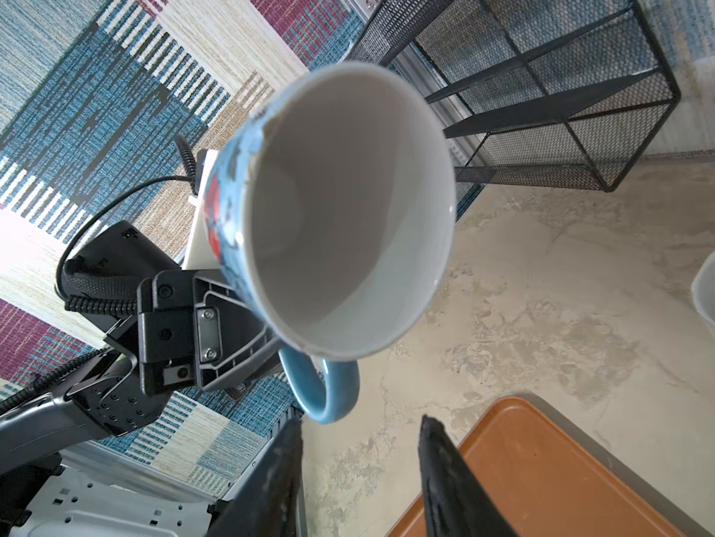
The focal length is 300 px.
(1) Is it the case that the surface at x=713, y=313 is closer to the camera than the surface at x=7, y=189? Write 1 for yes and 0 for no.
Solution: 1
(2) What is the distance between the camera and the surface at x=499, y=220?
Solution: 571 millimetres
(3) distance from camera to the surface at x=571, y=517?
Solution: 257 millimetres
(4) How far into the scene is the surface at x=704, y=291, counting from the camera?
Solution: 192 millimetres
